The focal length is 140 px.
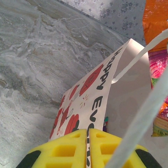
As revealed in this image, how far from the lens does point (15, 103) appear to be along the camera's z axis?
330 mm

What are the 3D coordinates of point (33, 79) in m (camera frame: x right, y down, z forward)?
(-0.137, -0.011, 0.370)

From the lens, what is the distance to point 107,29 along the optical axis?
0.582 m

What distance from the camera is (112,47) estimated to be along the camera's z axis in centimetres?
55.5

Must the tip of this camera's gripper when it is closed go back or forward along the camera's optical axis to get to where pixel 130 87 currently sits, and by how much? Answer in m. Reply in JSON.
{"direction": "forward", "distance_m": 0.174}

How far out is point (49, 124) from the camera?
34.7cm

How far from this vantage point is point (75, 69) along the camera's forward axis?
0.438 meters

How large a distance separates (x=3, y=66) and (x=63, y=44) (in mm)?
194

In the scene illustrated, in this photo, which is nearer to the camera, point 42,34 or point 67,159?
point 67,159

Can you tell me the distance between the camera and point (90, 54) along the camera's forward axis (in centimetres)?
49.0

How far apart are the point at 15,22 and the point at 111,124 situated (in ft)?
1.324

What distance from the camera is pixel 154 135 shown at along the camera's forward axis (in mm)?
180

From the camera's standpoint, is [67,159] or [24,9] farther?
[24,9]

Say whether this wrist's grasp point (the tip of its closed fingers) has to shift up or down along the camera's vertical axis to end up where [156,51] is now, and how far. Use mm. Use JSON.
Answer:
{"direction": "up", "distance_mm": 67}

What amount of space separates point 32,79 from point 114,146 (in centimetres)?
34.0

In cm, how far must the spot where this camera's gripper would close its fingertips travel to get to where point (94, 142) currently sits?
2.4

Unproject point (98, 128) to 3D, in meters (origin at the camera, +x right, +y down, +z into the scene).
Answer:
(0.011, 0.034, 0.105)

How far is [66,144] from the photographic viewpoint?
0.070m

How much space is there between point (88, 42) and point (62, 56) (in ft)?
0.412

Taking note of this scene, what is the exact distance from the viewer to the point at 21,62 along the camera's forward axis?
14.66 inches

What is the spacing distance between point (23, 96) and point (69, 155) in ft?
1.016

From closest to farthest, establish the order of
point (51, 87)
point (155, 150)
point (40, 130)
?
point (155, 150) → point (40, 130) → point (51, 87)

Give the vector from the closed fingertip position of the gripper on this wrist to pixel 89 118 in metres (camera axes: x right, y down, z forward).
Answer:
(0.003, -0.004, 0.032)

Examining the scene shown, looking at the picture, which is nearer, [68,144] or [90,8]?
[68,144]

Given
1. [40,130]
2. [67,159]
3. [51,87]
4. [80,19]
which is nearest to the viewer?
[67,159]

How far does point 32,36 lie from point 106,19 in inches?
13.01

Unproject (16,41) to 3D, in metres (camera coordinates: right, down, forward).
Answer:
(-0.192, -0.121, 0.388)
